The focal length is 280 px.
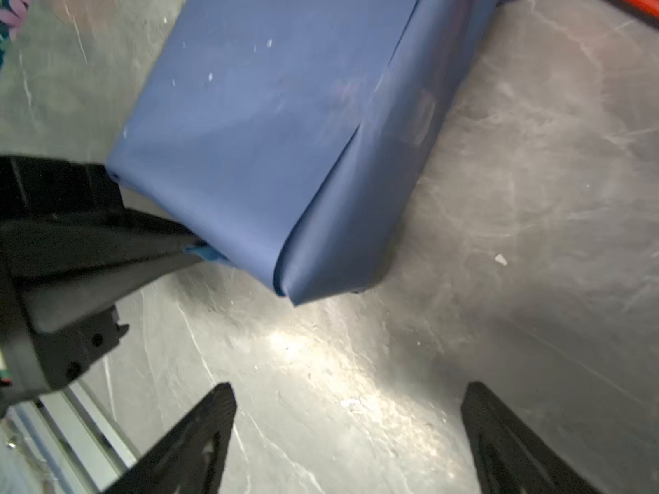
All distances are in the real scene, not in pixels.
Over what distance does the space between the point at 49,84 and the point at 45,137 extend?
0.07 meters

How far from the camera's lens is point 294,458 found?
17.5 cm

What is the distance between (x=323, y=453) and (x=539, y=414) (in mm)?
119

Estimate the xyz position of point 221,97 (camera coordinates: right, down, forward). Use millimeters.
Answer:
(-47, -62, 122)

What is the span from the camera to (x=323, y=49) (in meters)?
0.10

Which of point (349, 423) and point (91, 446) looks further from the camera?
point (91, 446)

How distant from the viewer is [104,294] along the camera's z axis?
0.437 feet

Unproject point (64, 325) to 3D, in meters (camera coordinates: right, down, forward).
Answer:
(-0.118, 0.033, 0.133)

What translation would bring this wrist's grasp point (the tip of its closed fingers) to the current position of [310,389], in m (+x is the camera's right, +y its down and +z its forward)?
(-0.017, 0.036, 0.081)

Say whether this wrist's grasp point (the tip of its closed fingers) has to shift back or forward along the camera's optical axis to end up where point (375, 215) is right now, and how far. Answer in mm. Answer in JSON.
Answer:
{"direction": "forward", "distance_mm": 24}

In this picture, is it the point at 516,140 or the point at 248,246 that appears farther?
the point at 516,140

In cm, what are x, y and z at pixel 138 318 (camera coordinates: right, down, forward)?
(-15.9, 5.6, 24.5)

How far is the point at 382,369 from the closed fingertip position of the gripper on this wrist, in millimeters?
72

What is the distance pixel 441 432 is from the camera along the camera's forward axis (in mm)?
144

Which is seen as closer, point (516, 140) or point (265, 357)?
point (516, 140)

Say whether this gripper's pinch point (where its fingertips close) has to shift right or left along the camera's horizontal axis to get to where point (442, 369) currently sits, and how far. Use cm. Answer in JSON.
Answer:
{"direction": "right", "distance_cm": 5.6}

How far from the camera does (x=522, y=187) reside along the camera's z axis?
0.461 feet

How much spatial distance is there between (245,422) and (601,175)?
24.8cm

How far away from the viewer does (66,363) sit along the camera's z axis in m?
0.14

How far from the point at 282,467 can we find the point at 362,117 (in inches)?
7.67

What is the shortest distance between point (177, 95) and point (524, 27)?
19.2 centimetres

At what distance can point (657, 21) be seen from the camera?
12.3 cm

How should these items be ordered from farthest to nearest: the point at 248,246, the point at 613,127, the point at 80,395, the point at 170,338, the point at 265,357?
the point at 80,395
the point at 170,338
the point at 265,357
the point at 613,127
the point at 248,246

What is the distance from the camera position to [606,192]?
0.13m

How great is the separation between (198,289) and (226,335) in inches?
1.69

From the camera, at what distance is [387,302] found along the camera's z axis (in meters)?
0.16

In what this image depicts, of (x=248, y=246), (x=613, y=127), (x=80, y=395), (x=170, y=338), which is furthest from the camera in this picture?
(x=80, y=395)
